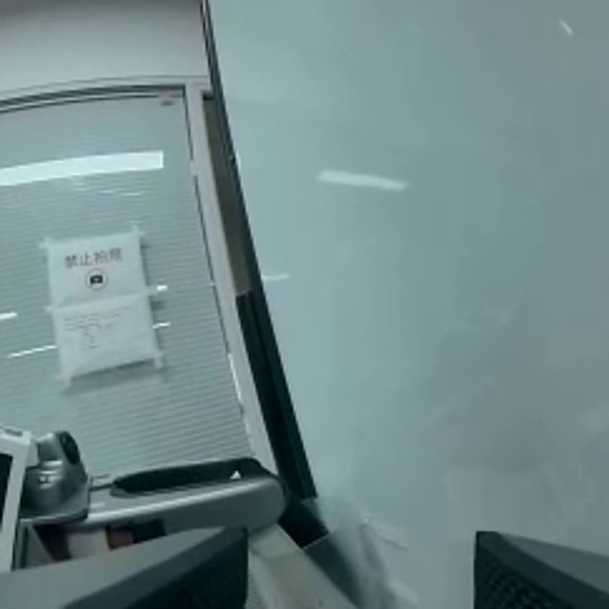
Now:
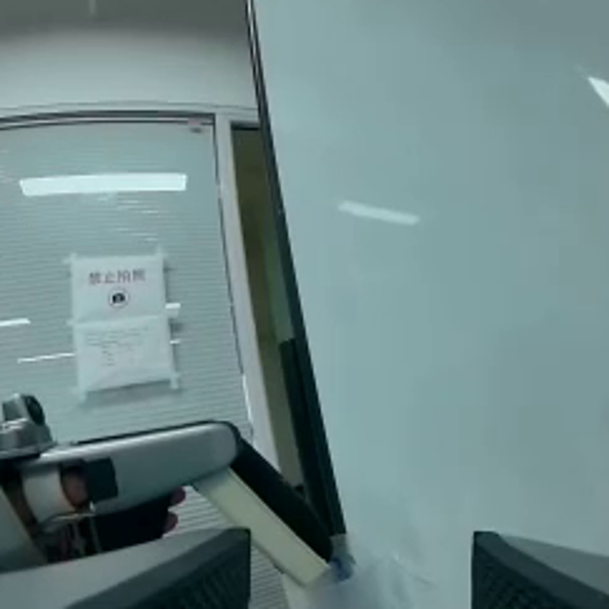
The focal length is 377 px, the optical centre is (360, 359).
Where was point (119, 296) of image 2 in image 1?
[97, 278]
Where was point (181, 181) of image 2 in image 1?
[157, 159]
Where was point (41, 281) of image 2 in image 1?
[21, 275]
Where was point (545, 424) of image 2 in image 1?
[509, 354]
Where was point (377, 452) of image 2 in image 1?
[339, 407]
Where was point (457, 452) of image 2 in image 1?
[417, 397]
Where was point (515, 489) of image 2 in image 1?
[481, 435]
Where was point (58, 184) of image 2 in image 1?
[31, 171]
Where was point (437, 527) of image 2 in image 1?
[404, 485]
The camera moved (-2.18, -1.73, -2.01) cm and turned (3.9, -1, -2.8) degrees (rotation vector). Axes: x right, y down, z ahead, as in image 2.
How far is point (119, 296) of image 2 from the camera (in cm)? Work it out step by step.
Match in image 1: (97, 278)
Lens distortion: too large to triangulate
Estimated depth ≈ 112.2 cm
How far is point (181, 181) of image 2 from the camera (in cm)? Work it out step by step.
Match in image 1: (157, 159)
Lens distortion: too large to triangulate
Estimated depth ≈ 129.6 cm
